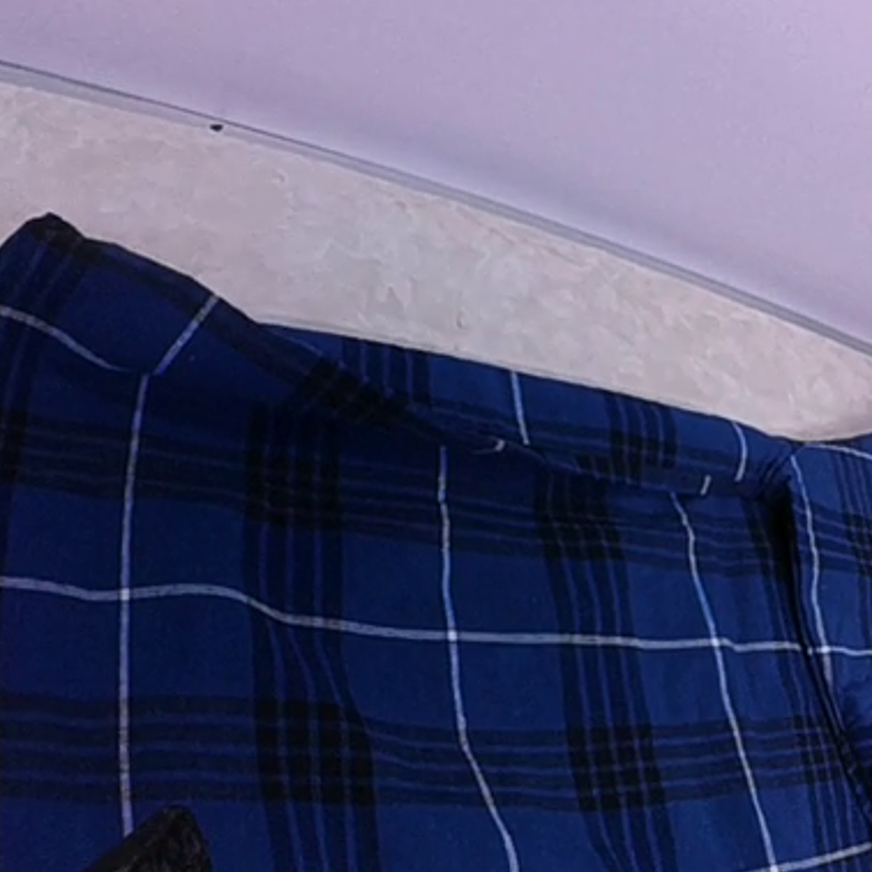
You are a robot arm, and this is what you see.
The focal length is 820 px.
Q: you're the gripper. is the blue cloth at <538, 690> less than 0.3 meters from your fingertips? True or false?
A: True
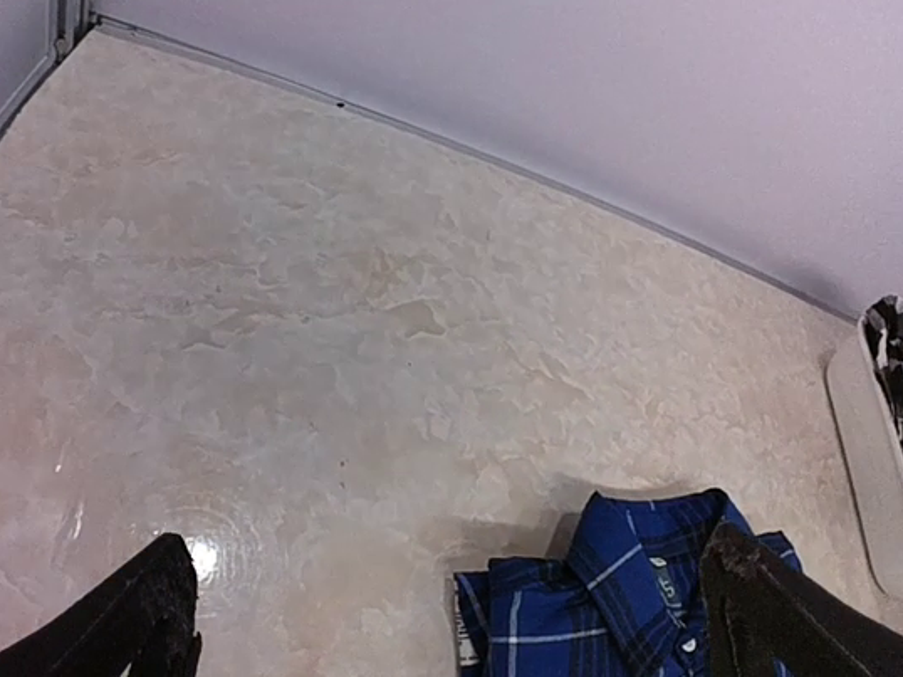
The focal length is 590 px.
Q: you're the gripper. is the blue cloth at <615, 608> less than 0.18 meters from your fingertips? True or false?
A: False
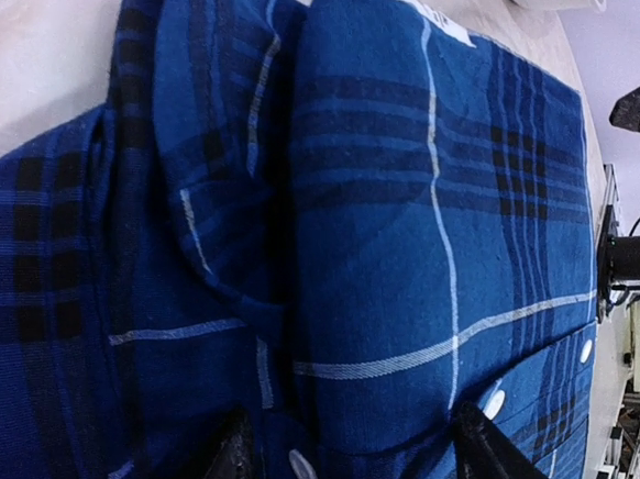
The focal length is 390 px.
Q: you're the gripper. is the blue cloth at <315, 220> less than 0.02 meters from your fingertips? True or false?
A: False
